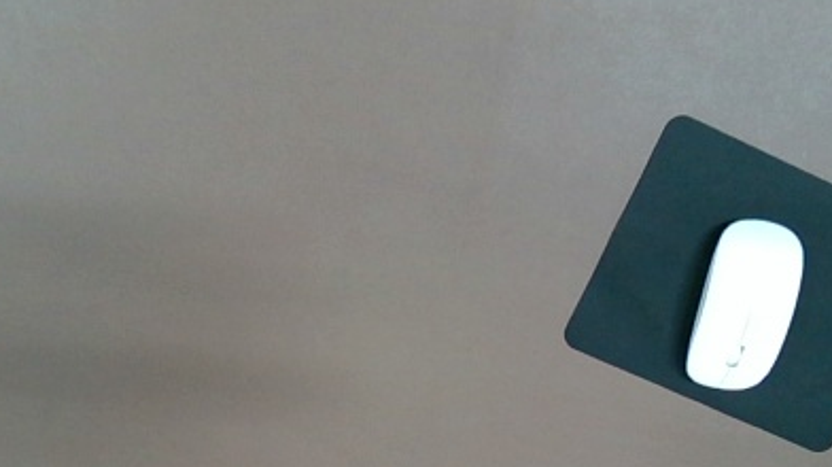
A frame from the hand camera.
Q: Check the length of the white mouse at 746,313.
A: 10.9 centimetres
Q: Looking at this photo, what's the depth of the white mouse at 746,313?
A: 51.7 centimetres
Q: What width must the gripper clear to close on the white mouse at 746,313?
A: 5.8 centimetres
